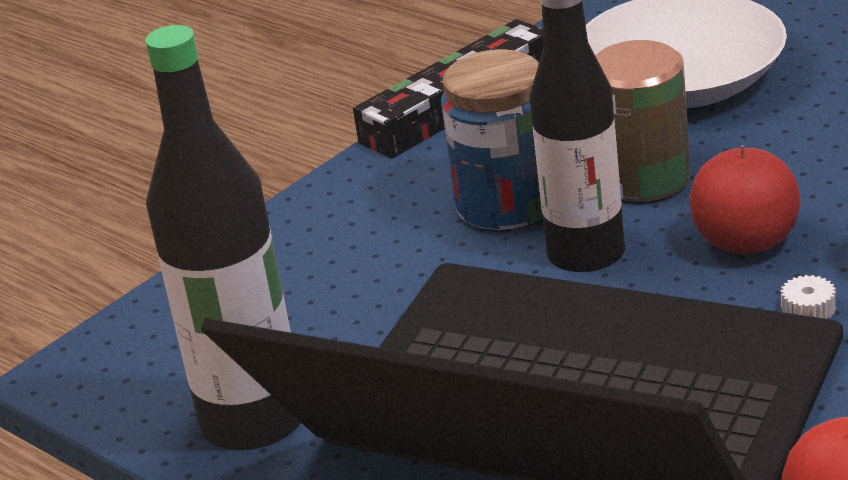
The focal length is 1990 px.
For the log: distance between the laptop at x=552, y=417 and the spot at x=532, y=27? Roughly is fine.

~2 feet

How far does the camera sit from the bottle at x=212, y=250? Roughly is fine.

~4 feet

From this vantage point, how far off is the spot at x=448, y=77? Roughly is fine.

~5 feet

